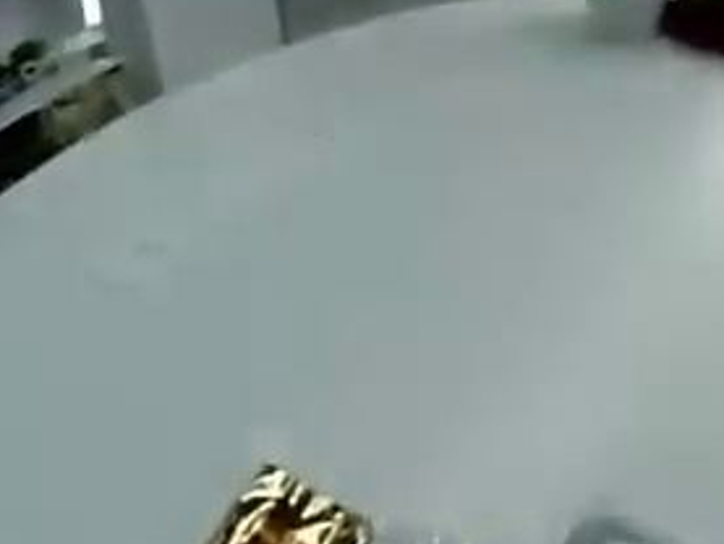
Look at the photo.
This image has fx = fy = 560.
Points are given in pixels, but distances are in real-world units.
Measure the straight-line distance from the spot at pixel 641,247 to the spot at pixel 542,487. approx 18.7cm
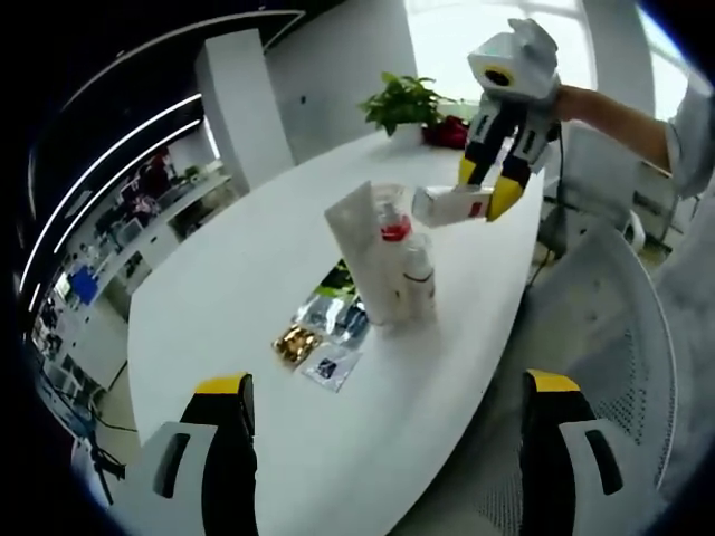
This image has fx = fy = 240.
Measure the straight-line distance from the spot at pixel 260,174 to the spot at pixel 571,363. approx 293.2cm
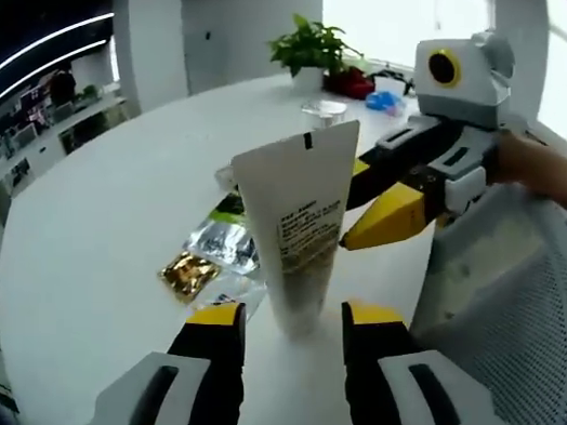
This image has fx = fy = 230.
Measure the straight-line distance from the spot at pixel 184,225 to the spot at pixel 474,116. approx 35.5cm
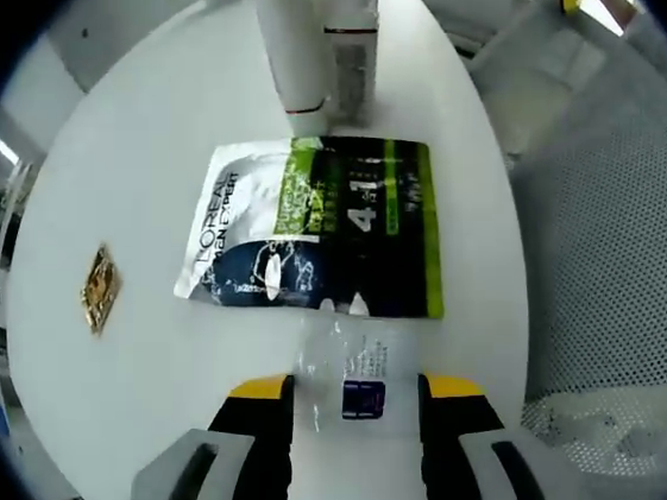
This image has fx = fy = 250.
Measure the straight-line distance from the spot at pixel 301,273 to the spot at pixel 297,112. approx 10.0cm
